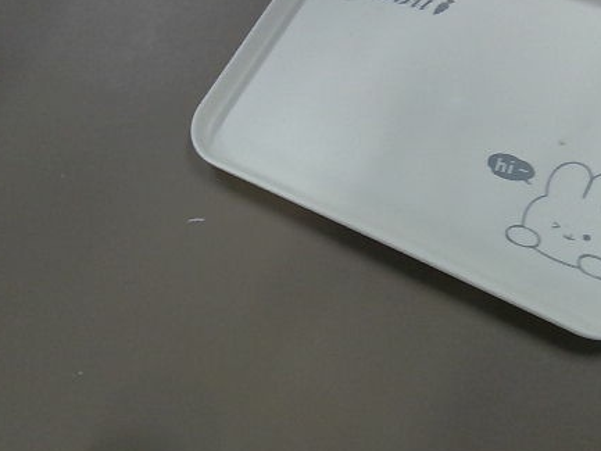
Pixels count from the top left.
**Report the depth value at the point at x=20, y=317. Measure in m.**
0.42

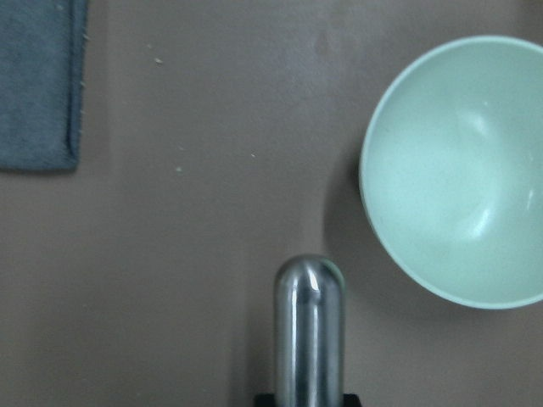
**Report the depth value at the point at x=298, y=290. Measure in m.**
0.13

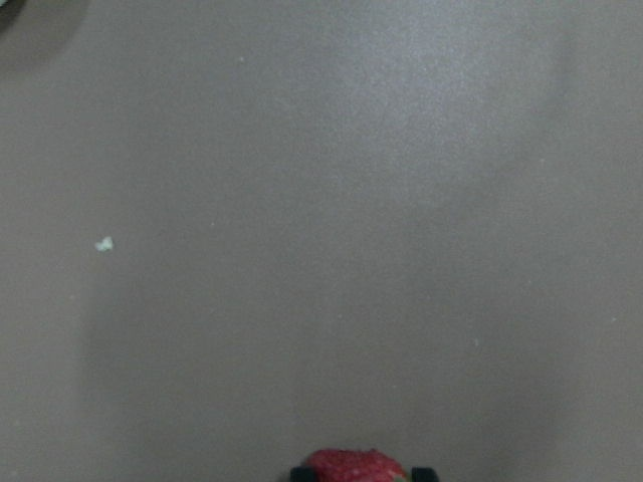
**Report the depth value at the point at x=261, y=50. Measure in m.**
0.17

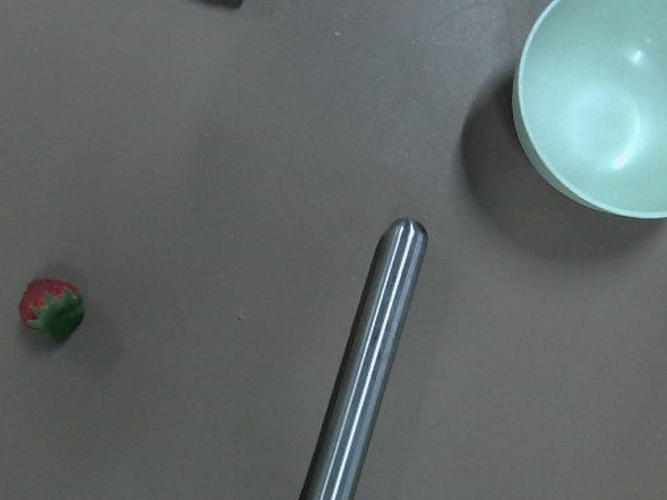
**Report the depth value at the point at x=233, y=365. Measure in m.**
0.35

